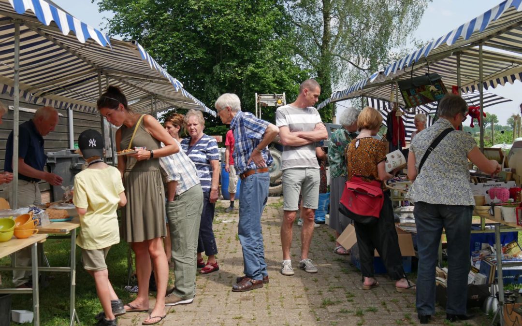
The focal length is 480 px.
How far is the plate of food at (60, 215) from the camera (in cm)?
387.8
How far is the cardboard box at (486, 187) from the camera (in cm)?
400.8
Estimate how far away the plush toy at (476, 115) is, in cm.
553.5
